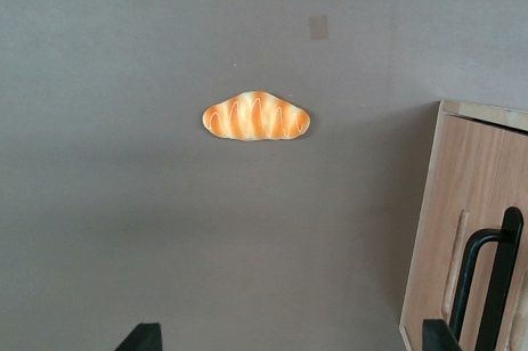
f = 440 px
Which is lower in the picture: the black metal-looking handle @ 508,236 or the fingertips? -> The fingertips
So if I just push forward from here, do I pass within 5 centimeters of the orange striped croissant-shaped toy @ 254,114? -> No
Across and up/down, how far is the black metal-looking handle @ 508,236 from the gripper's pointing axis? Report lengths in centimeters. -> Right by 15.8 centimeters / down by 3.3 centimeters
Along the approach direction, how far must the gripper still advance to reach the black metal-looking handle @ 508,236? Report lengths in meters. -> About 0.179 meters
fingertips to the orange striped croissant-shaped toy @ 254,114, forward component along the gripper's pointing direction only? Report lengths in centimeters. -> About 40.6 centimeters
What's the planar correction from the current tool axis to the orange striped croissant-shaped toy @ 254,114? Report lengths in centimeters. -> Left by 7.1 centimeters / up by 5.1 centimeters
